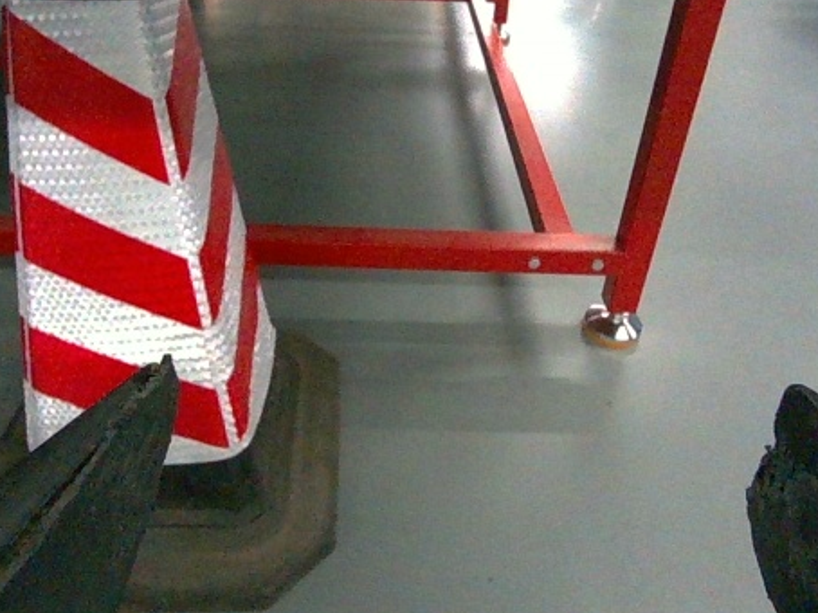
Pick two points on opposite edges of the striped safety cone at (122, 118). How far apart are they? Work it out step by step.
Real size ≈ 16.2 cm
Endpoints: (10, 126), (215, 113)
Apparent size = √((215 - 10)² + (126 - 113)²) = 205 px
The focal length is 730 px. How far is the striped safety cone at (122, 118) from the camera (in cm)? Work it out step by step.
Distance from the camera = focal length × real size / apparent size = 730 × 16.2 / 205 = 57.7 cm
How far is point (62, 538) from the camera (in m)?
0.073
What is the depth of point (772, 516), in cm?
9.4
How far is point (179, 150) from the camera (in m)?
0.550
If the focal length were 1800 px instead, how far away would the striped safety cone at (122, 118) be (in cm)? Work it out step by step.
Distance from the camera = focal length × real size / apparent size = 1800 × 16.2 / 205 = 142.2 cm
